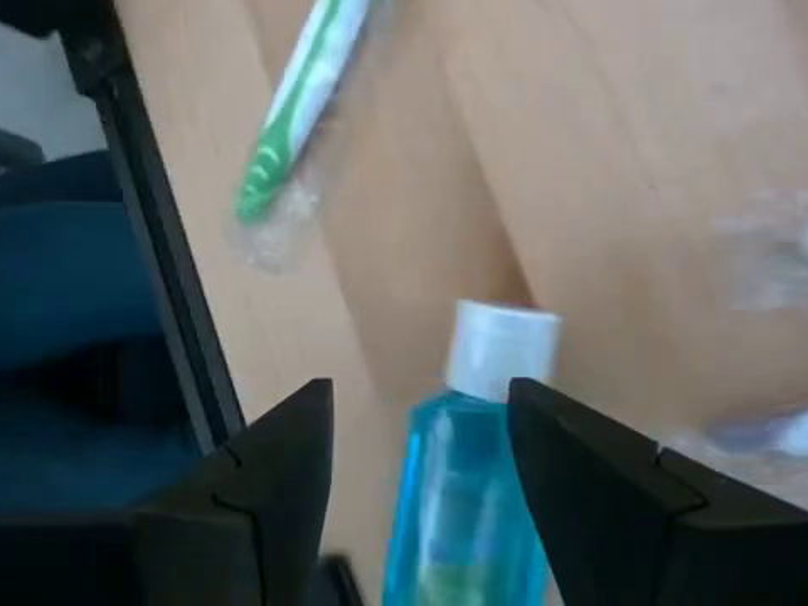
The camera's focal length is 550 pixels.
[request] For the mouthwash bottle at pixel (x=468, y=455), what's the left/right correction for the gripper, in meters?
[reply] 0.012 m to the right
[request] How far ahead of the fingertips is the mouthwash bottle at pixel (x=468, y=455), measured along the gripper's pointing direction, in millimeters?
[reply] 7 mm
